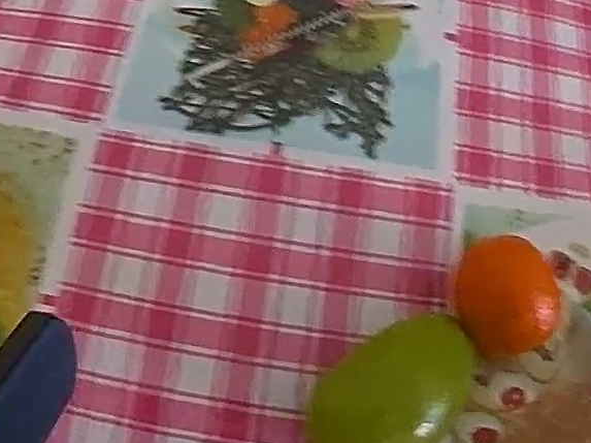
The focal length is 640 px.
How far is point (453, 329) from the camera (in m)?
0.168
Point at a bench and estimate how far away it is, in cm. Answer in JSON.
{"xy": [220, 252], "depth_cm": 19.3}
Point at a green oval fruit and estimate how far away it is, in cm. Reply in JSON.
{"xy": [392, 399], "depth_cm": 15.1}
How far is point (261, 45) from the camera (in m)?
0.229
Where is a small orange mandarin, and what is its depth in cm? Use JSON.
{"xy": [509, 295], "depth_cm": 16.7}
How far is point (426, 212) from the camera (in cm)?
20.8
